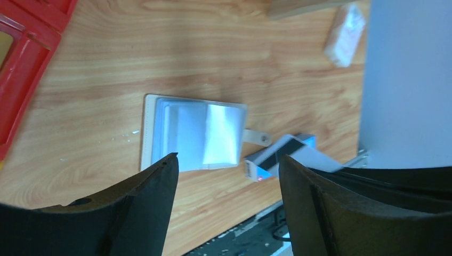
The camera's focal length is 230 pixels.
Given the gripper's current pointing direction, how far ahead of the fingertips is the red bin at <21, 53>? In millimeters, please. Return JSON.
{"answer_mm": 79}
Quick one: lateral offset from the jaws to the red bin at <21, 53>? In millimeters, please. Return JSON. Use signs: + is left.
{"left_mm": 163}
